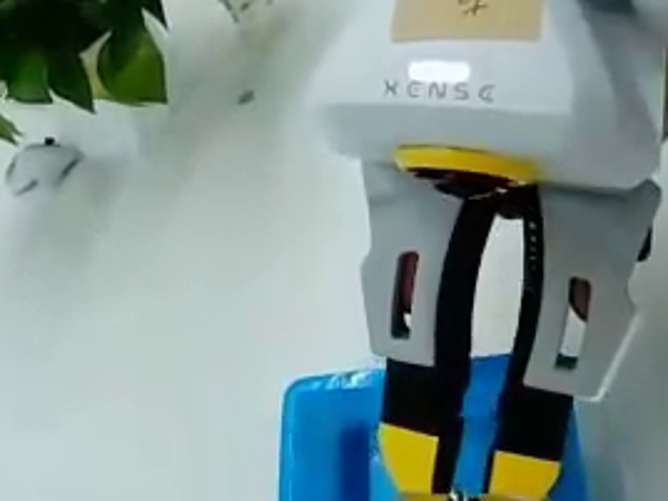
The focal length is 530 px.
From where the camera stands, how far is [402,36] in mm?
84

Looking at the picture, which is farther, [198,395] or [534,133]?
[198,395]

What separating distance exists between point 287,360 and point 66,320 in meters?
0.22

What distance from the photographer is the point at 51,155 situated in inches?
21.16

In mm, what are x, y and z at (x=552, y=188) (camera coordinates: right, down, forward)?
(58, -17, 132)

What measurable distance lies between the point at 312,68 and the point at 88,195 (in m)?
0.26

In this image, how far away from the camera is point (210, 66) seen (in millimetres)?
580

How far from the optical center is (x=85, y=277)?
422mm

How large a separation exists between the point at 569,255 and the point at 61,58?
0.39m

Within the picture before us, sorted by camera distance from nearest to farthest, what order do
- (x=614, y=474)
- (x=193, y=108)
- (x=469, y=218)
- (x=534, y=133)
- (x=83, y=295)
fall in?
1. (x=534, y=133)
2. (x=469, y=218)
3. (x=614, y=474)
4. (x=83, y=295)
5. (x=193, y=108)

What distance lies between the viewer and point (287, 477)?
0.670ft

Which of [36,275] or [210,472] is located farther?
[36,275]

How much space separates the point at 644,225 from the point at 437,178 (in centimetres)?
6.3

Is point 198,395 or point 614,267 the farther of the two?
point 198,395

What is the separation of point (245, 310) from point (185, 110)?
28.4cm

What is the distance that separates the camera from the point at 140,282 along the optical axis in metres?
0.39

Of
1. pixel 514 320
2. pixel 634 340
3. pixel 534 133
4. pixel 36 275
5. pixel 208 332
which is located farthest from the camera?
pixel 36 275

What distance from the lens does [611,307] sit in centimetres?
12.7

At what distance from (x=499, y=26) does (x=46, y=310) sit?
1.490ft

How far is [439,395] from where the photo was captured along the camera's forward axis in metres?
0.15

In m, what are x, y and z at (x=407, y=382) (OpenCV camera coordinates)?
(0.022, 0.041, 0.159)

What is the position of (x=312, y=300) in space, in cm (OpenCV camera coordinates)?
(-1.3, 3.0, 32.2)

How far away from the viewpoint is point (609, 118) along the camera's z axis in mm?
77
